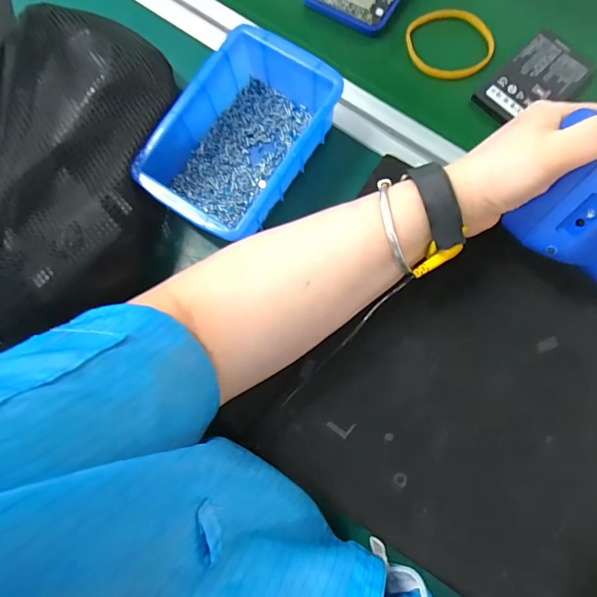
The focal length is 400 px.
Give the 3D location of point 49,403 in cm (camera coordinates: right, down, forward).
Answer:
(-9.5, 4.0, 15.2)

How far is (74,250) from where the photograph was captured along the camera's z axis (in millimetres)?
284

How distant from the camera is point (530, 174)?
0.231 metres

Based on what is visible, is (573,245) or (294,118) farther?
(294,118)

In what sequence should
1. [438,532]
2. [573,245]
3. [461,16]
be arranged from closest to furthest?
1. [573,245]
2. [438,532]
3. [461,16]

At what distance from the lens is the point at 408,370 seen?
0.302m

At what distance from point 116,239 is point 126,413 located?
6.40 inches

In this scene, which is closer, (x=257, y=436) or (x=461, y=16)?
(x=257, y=436)

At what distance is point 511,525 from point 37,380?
30.7 cm

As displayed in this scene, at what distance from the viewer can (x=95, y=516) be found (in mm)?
133

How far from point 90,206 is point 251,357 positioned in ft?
0.511

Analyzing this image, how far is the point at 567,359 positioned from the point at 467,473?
0.111 metres

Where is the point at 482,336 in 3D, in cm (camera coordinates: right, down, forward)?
(14.0, 2.9, 30.5)

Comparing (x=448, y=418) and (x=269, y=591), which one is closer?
(x=269, y=591)

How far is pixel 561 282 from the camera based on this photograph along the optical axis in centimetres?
29.6

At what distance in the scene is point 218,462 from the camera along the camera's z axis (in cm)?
19.0

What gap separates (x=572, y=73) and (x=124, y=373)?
1.340 feet

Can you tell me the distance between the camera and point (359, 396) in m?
0.298

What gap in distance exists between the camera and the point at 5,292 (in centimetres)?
28.1

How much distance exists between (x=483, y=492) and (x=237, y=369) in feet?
0.648

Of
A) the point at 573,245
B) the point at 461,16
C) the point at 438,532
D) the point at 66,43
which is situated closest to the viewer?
the point at 573,245

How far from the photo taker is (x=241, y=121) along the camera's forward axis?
33.7cm

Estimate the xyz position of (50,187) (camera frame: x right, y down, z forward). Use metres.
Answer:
(-0.174, -0.078, 0.280)
